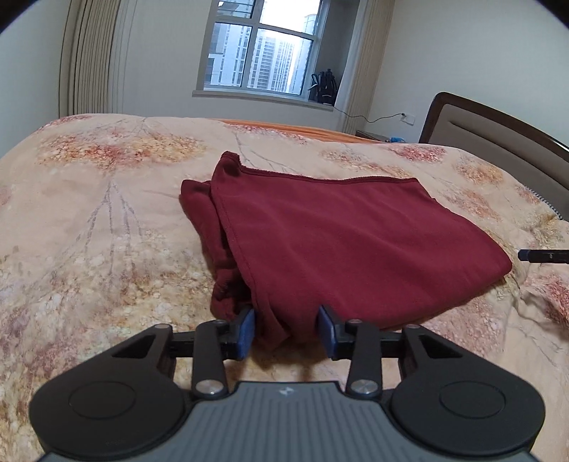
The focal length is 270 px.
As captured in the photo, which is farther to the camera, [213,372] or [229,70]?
[229,70]

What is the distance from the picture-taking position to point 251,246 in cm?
20.2

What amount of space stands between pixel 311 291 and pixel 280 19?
3.650 metres

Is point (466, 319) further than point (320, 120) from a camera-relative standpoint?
No

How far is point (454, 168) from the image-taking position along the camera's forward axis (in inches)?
30.39

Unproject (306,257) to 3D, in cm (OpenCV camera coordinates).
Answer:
(1.3, 0.8, 20.1)

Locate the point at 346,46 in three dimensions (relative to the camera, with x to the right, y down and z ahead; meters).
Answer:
(0.741, -2.598, 2.658)

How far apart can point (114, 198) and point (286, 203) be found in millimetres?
199

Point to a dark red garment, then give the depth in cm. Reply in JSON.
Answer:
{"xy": [320, 245], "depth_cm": 21.8}

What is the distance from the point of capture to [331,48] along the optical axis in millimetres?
2705

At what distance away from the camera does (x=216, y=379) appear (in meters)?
0.062

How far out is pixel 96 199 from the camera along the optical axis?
24.2 centimetres

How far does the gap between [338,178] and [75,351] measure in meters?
0.446

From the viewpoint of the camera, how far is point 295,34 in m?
2.570

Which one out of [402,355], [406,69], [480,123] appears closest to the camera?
[402,355]

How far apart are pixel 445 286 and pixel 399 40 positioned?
3.087 meters

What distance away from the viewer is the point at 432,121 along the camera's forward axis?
1811 millimetres

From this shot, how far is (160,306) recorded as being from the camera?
0.555 feet
